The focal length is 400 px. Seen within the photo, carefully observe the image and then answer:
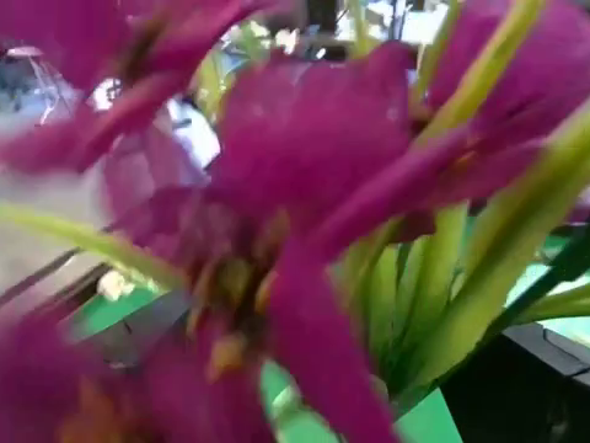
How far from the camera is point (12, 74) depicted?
354.1 centimetres

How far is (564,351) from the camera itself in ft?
0.222

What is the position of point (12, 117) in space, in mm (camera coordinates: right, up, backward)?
(-2412, 889, -3253)

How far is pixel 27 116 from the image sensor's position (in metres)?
3.277

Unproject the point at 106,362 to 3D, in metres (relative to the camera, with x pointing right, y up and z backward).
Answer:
(-0.031, -0.023, -0.062)

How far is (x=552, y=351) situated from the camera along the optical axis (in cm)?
6.8

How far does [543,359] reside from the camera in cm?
6.6

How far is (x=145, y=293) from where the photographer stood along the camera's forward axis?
44.2cm

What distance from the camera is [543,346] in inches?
2.74

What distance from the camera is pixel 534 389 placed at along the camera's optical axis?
69 millimetres

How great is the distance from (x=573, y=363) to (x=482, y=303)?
0.060ft

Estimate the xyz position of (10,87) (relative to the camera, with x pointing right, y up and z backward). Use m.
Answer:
(-2.683, 1.259, -3.587)

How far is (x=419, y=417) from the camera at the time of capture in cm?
32.4

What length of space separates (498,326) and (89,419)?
73mm
